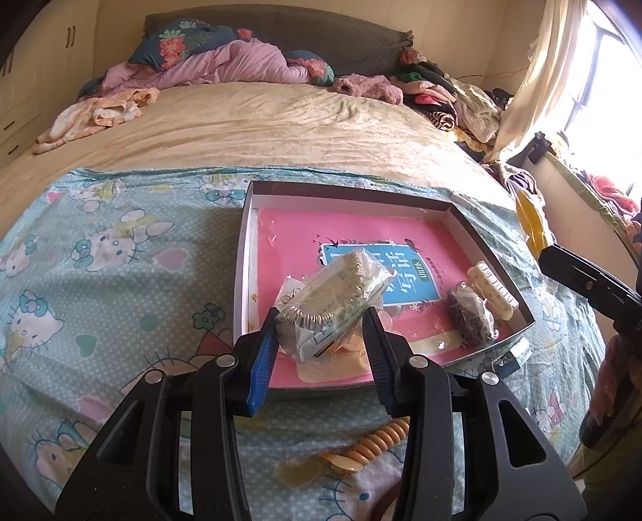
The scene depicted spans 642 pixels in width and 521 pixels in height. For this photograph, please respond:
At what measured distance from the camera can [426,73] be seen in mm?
1278

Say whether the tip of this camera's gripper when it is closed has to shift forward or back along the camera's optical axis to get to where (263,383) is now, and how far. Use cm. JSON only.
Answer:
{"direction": "back", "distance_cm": 5.3}

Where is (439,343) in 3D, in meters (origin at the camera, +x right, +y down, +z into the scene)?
(0.112, 0.083, 0.203)

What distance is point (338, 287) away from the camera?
116mm

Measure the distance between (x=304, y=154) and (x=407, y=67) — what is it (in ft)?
5.528

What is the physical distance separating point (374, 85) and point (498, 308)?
144.9cm

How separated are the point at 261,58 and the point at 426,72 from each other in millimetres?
1140

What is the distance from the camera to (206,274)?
20.4 centimetres

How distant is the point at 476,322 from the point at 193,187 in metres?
0.371

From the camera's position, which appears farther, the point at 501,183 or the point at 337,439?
the point at 501,183

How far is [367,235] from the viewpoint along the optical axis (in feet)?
0.970

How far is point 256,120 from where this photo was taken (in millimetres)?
541

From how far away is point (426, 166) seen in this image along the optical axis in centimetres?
55.5

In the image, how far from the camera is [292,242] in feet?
0.859

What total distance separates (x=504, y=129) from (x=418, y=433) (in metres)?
1.962

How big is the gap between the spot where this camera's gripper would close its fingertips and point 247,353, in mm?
54

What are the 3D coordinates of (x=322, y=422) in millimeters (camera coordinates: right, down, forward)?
(1, 111, 138)

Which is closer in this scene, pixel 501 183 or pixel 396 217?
pixel 396 217

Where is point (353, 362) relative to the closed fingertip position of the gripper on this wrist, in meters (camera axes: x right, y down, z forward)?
(0.025, 0.047, 0.046)

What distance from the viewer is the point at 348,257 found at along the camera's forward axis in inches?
5.28

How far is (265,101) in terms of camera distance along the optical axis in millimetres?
732

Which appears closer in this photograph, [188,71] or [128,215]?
[128,215]

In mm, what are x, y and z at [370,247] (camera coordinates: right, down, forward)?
(57, -9, 278)

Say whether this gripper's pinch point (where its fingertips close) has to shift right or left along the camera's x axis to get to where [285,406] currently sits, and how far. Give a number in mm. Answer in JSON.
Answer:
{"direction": "left", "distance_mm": 23}

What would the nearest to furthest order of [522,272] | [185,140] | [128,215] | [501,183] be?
1. [128,215]
2. [522,272]
3. [185,140]
4. [501,183]

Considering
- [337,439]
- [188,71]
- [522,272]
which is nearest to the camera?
[337,439]

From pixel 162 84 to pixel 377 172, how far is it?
1205 mm
